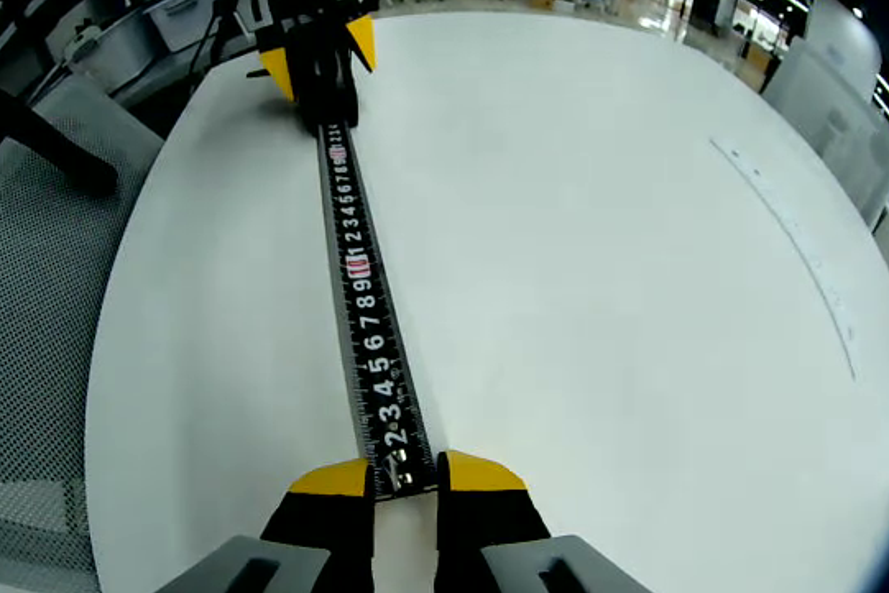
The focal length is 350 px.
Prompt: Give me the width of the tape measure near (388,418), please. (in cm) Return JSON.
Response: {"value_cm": 2.4}

